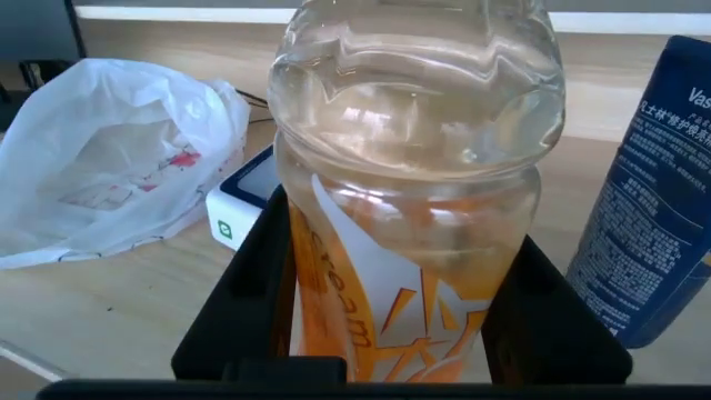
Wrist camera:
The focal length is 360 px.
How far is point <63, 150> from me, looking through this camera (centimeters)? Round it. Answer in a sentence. The estimated depth of point <63, 150> from the camera is 48 centimeters.
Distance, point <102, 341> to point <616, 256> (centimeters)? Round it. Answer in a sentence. From point <102, 341> to point <616, 256> it is 36 centimeters.
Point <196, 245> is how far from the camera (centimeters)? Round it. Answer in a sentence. The depth of point <196, 245> is 36 centimeters.
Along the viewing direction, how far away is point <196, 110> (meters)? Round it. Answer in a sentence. Point <196, 110> lies at roughly 0.52 meters from the camera.
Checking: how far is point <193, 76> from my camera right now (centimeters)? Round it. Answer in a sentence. Point <193, 76> is at a depth of 73 centimeters.
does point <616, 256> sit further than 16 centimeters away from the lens Yes
